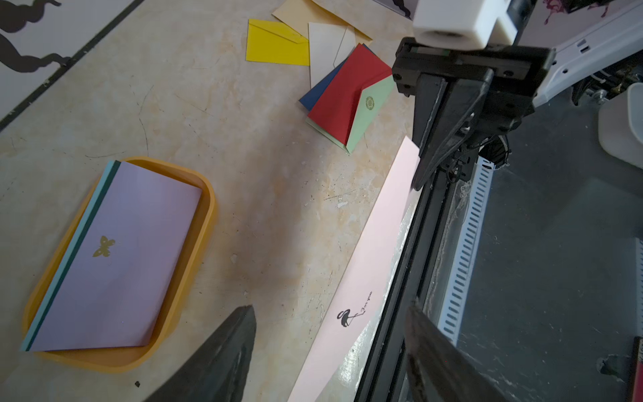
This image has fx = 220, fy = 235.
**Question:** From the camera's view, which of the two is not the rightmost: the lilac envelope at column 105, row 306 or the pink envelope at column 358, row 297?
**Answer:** the lilac envelope

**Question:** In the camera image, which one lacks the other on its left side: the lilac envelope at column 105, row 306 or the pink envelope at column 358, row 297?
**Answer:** the lilac envelope

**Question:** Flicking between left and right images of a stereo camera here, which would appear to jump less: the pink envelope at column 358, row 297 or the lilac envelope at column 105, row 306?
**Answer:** the lilac envelope

